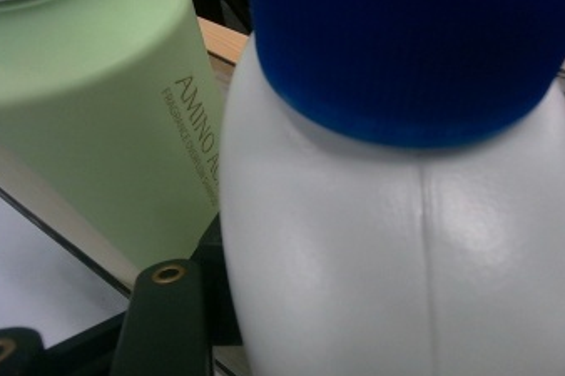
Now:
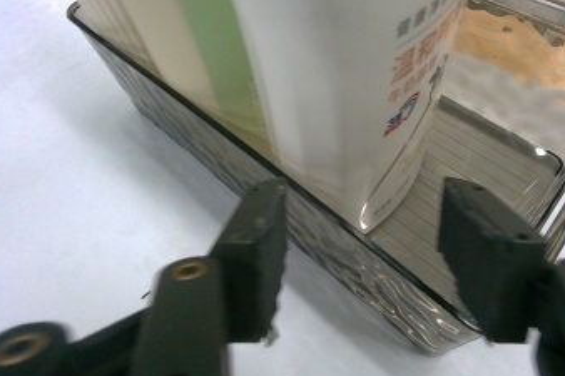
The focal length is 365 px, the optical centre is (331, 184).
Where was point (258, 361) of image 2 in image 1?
out of view
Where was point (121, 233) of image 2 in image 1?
out of view
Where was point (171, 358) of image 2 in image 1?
on the gripper
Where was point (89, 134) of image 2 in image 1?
[20, 280]
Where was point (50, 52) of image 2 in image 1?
out of view
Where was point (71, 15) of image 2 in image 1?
out of view
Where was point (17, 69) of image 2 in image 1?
out of view
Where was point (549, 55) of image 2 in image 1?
hidden
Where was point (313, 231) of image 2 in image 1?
out of view
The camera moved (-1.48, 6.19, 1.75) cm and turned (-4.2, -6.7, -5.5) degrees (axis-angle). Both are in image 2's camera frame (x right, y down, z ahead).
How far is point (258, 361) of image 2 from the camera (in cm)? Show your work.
Same point in image 1: out of view, so can't triangulate
Depth ≈ 17.4 cm
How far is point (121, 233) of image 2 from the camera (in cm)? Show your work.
Same point in image 1: out of view, so can't triangulate
Depth ≈ 21.1 cm
